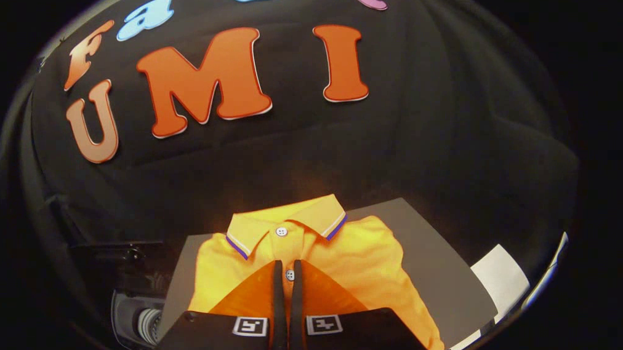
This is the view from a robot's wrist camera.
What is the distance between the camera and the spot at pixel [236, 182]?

62.2 cm.

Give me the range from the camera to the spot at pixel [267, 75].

48.8 cm.

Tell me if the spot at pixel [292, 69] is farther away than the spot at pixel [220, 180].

No.

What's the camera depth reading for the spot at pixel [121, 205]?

53.6 cm.

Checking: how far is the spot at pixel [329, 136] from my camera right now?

62.3 cm.

